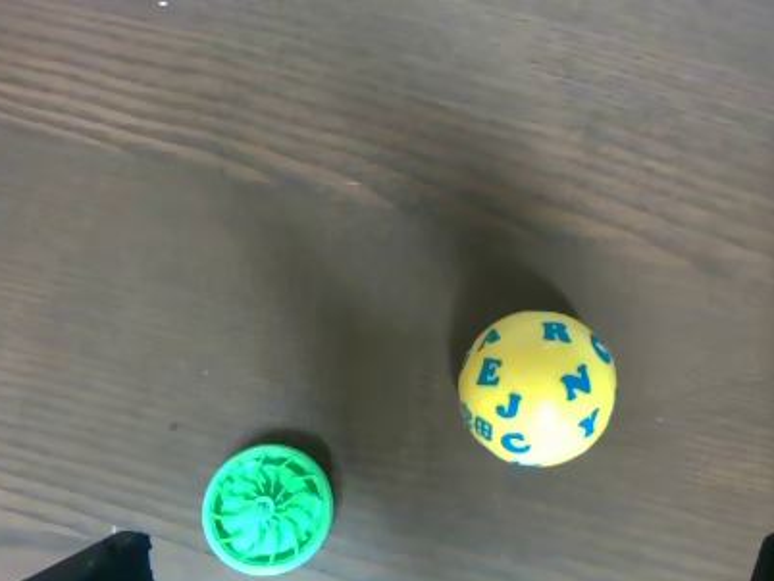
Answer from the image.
Query: For my lab report, what is the width of the green disc at (x=270, y=491)?
Result: 5.1 centimeters.
Query: is the yellow ball at (x=536, y=385) over 3 centimeters wide
Result: Yes.
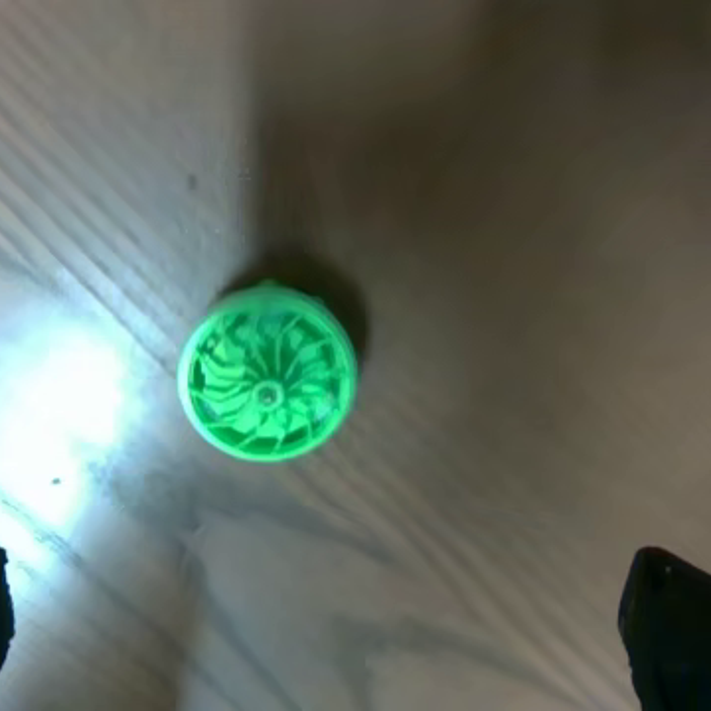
Query: For my lab report, what is the width of the green toy at (x=269, y=368)?
Result: 5.0 centimeters.
